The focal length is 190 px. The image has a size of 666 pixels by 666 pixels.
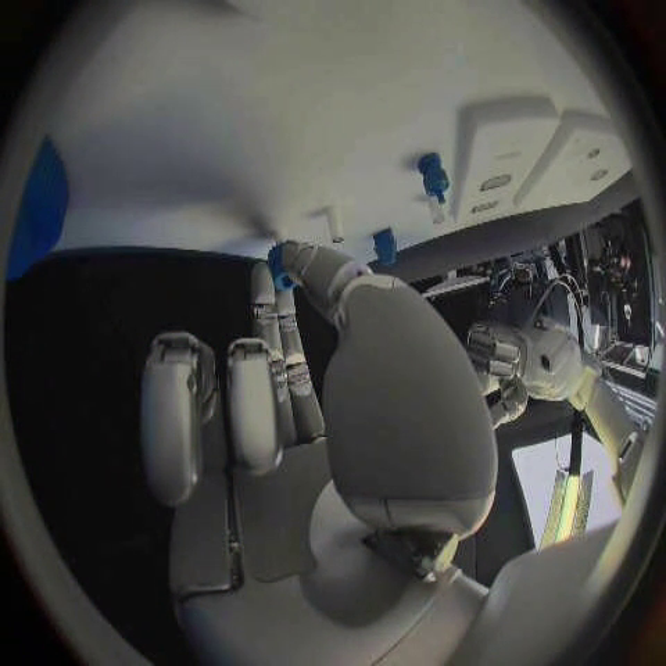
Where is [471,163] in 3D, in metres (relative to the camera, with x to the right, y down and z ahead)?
(0.079, -0.075, 0.068)

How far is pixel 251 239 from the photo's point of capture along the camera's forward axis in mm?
126

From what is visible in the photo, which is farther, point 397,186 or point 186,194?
point 397,186

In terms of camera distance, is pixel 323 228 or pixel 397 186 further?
pixel 323 228

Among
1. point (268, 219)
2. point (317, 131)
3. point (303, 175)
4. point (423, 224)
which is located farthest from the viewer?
point (423, 224)

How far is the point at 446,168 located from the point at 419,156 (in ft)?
0.085

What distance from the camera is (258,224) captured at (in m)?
0.109

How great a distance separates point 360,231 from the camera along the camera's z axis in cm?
15.8

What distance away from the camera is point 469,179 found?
8.3 centimetres

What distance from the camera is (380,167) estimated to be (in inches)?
3.26

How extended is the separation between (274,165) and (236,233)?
5.7cm

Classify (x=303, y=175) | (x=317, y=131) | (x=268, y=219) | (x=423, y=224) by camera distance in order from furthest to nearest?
(x=423, y=224), (x=268, y=219), (x=303, y=175), (x=317, y=131)

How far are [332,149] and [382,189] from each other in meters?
0.049

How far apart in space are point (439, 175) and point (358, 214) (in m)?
0.063

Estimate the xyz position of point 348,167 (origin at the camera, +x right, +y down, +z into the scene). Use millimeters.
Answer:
(11, -67, 80)

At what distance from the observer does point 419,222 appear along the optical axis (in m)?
0.159

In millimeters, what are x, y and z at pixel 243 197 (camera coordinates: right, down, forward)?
(-43, -56, 82)

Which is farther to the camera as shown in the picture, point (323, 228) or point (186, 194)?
point (323, 228)

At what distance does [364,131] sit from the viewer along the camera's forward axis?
0.196 feet

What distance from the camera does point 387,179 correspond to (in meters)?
0.094

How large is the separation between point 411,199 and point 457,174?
0.038 m

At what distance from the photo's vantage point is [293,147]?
0.204ft
